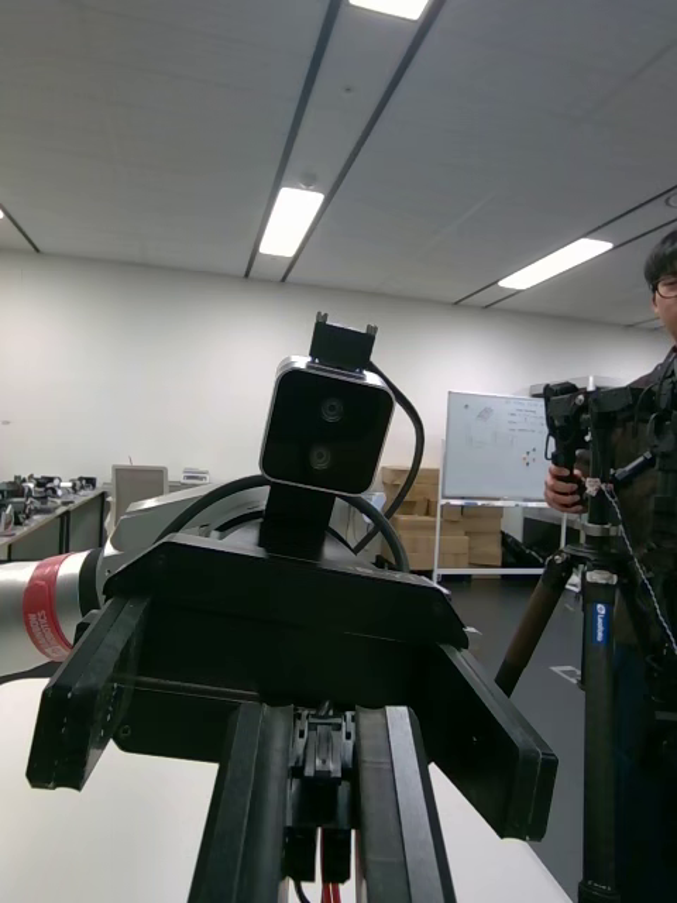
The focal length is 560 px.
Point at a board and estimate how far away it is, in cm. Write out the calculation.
Pixel: (485, 446)
Endpoints: (493, 497), (499, 396)
Span in pixels = sqrt((499 - 493)^2 + (497 - 396)^2) = 101 px
True span: about 90.2 cm
Depth = focal length * true span / span in pixels = 560 * 90.2 / 101 = 500.1 cm
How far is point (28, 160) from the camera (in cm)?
347.0
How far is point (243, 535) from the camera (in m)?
0.205
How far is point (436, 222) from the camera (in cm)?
408.6
